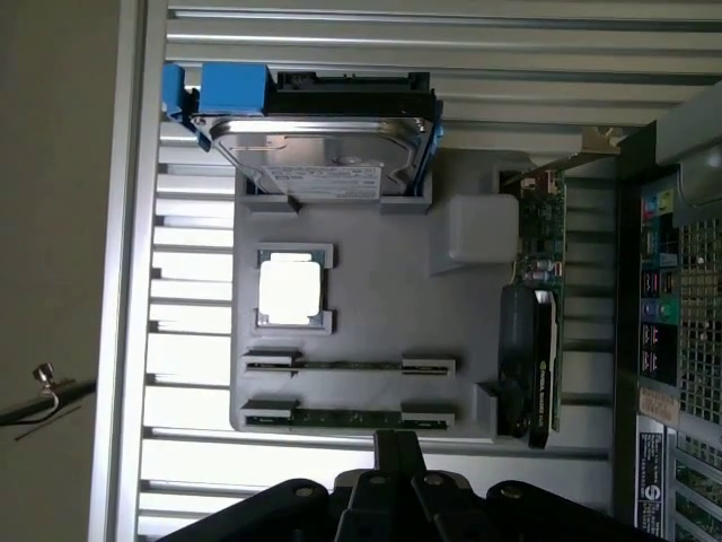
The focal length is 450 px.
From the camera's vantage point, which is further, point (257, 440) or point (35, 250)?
point (35, 250)

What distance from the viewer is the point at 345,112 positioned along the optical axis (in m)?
0.18

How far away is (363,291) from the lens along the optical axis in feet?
1.06

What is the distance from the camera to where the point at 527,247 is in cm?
26.8

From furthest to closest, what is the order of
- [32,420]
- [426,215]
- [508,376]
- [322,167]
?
[32,420] → [426,215] → [508,376] → [322,167]

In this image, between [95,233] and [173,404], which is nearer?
[173,404]

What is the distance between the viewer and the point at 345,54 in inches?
13.40

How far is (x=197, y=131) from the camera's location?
0.646 feet

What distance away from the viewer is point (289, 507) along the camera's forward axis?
3.80 inches

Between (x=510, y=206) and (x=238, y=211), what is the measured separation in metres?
0.21

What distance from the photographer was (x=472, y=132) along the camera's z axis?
33.4 centimetres

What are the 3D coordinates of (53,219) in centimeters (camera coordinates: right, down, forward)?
(-86.9, -16.1, 124.5)

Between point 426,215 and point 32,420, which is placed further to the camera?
point 32,420

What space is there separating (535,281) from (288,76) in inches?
6.92

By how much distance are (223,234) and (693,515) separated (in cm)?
36.6

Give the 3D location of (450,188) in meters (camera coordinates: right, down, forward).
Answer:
(0.067, -0.065, 0.326)

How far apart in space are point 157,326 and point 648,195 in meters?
0.37

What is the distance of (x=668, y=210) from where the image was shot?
0.28 m

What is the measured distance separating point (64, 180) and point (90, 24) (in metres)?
0.46

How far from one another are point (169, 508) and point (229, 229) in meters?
0.21

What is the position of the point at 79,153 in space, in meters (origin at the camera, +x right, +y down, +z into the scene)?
(-0.798, -0.351, 1.250)

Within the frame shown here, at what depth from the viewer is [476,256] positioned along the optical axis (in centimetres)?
18.4

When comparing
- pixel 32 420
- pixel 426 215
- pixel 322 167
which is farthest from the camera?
pixel 32 420
